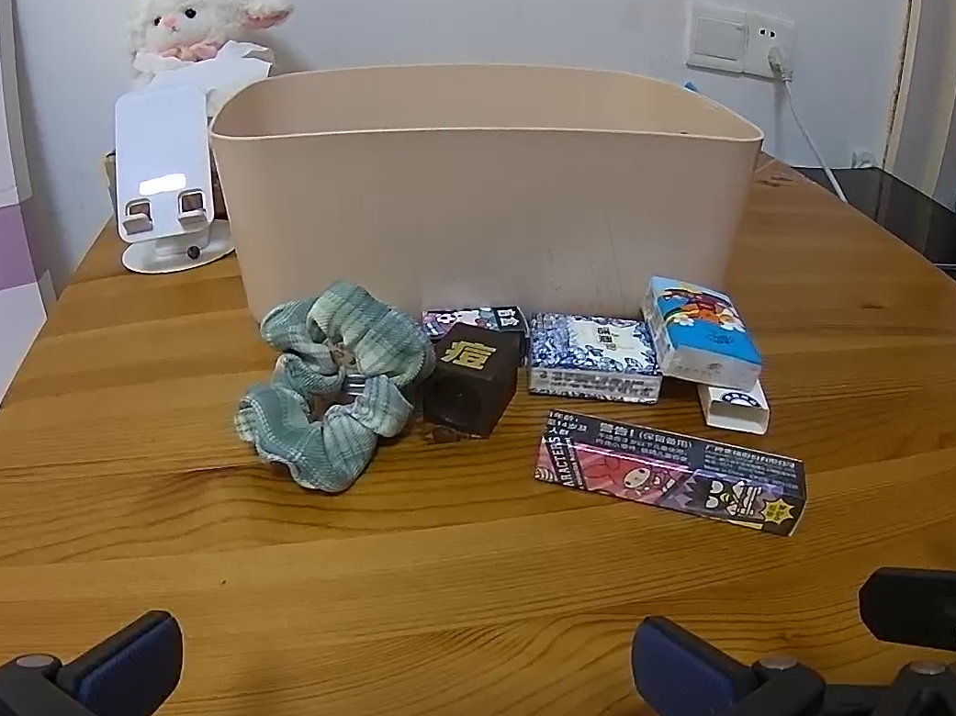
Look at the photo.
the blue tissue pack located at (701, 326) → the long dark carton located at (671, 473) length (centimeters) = 9
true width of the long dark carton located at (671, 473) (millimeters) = 32
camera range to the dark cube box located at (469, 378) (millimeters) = 293
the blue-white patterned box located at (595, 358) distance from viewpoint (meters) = 0.32
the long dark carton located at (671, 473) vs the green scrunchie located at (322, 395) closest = long dark carton
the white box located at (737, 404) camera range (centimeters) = 30
